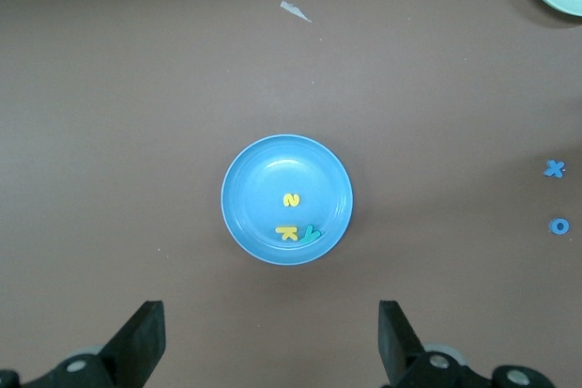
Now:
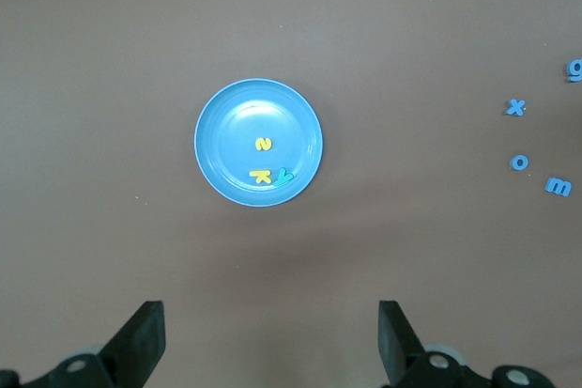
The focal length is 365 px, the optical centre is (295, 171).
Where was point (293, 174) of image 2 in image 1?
[320, 231]
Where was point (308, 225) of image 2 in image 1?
[334, 285]
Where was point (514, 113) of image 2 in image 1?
[553, 174]
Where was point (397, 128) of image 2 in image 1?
[429, 187]
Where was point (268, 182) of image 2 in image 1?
[295, 239]
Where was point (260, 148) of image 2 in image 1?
[288, 204]
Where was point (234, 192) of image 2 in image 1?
[259, 248]
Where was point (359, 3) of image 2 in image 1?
[391, 61]
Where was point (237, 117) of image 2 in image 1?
[266, 172]
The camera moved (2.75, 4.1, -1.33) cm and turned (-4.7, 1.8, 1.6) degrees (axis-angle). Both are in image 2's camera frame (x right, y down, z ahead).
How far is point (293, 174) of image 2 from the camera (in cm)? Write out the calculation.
Same point in image 1: (320, 231)
Lens distortion: small
Corrected for the turn = (320, 231) rotated by (4.7, -1.8, -1.6) degrees = (310, 200)
Parallax in y = 200 - 174 = 26 px
Pixels from centre = 200 - 171 = 29 px
Depth = (focal length * move down - pixels from centre * move ahead) / parallax = (365 * 4.1 - 29 * (-1.33)) / 26 = (1496.5 - (-38.57)) / 26 = 1535.07 / 26 = 59.0 cm
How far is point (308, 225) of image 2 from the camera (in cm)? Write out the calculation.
Same point in image 1: (334, 285)
Lens distortion: small
Corrected for the turn = (334, 285) rotated by (4.7, -1.8, -1.6) degrees = (324, 252)
Parallax in y = 252 - 225 = 27 px
Pixels from centre = 252 - 171 = 81 px
Depth = (focal length * move down - pixels from centre * move ahead) / parallax = (365 * 4.1 - 81 * (-1.33)) / 27 = (1496.5 - (-107.73)) / 27 = 1604.23 / 27 = 59.4 cm
